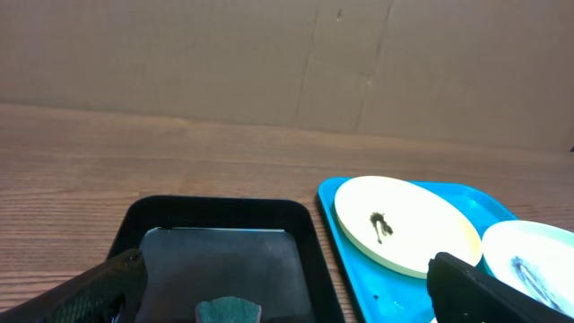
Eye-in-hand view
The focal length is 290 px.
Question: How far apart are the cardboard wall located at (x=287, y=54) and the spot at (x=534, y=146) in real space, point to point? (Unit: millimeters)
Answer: 730mm

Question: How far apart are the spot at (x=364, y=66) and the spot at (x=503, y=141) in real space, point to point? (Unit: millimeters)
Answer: 463mm

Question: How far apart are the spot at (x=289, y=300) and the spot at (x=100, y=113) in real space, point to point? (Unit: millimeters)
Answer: 501mm

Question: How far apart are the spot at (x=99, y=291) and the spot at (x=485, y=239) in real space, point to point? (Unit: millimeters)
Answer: 416mm

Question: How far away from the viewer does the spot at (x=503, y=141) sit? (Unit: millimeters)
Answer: 761mm

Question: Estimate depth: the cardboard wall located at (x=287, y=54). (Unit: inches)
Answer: 22.2in

